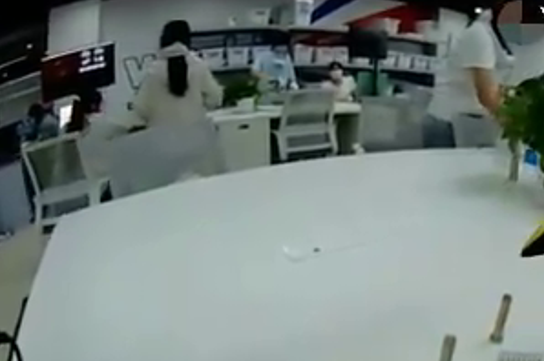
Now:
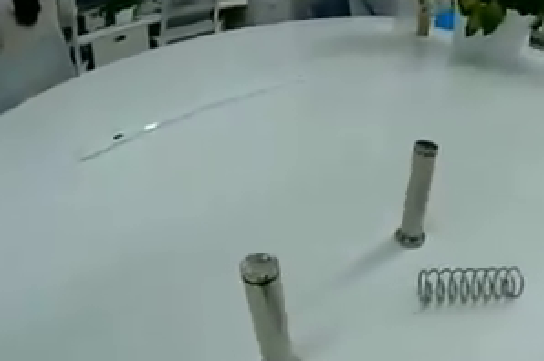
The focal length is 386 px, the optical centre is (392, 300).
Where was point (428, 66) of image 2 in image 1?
[516, 210]
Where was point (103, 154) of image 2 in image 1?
[303, 260]
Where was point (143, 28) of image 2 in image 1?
[265, 120]
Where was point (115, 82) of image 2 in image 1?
[278, 189]
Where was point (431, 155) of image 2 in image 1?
[509, 301]
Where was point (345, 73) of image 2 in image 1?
[459, 221]
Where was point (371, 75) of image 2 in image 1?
[476, 225]
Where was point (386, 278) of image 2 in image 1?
[484, 354]
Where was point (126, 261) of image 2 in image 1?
[356, 330]
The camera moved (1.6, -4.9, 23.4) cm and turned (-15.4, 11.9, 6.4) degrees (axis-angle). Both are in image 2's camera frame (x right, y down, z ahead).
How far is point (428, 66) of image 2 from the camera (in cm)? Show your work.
In image 1: (516, 210)
Lens distortion: too large to triangulate
Depth ~ 54.0 cm
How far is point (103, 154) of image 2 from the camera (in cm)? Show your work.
In image 1: (303, 260)
Lens distortion: too large to triangulate
Depth ~ 26.8 cm
